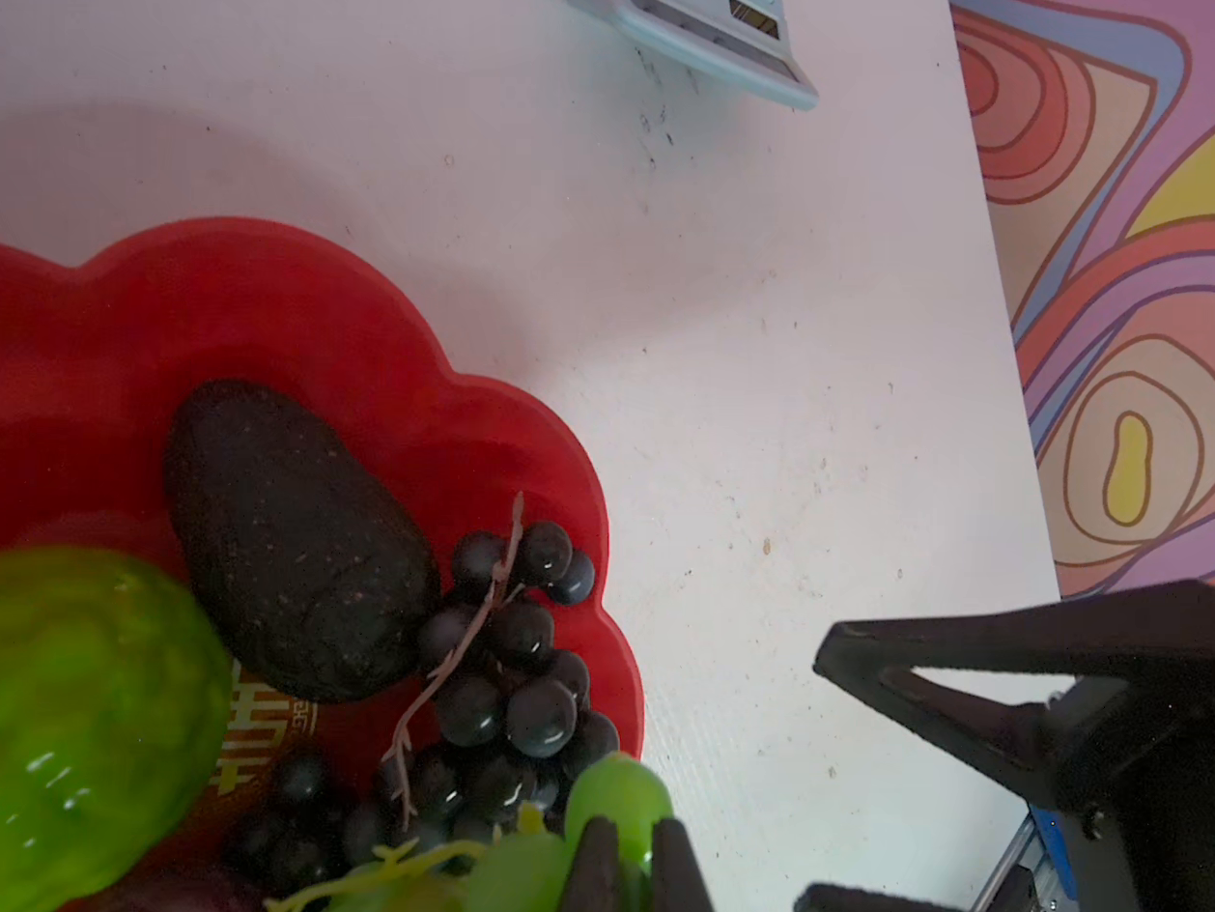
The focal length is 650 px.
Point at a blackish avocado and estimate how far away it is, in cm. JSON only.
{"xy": [311, 568], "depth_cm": 16.9}
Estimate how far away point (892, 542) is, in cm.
41.3
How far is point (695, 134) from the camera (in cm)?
31.6
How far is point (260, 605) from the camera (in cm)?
16.5
